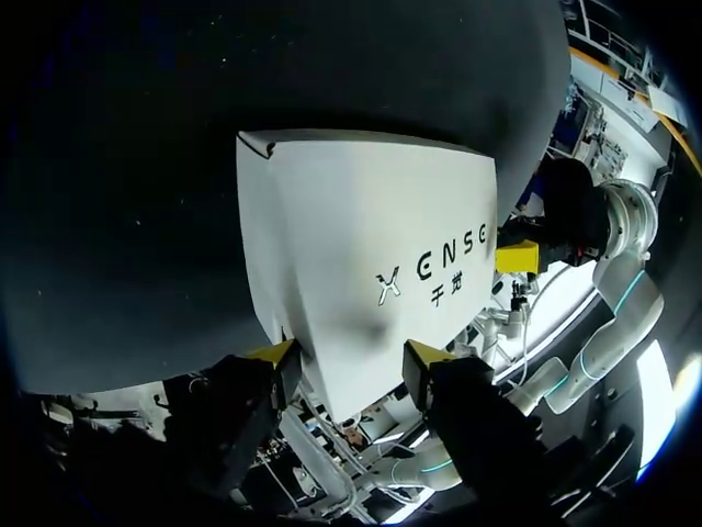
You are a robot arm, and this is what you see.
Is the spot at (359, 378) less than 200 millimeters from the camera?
yep

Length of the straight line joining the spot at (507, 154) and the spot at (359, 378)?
362 millimeters

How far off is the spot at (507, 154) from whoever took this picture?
274 millimeters

